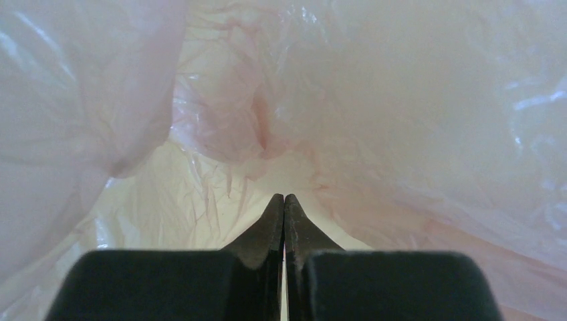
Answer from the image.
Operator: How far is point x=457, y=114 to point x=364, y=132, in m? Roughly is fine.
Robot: I'd say 0.06 m.
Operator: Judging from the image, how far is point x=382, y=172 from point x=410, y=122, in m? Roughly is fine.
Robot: Roughly 0.04 m.
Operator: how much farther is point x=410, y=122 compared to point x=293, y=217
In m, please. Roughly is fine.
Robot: Estimated 0.07 m.
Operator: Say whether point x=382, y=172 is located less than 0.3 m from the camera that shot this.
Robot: yes
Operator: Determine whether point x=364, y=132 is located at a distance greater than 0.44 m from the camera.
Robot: no
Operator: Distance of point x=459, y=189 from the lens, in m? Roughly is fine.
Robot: It's 0.18 m away.
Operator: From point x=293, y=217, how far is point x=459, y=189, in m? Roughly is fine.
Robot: Best guess: 0.13 m.
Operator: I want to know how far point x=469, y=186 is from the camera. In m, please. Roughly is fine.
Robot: 0.18 m, roughly.
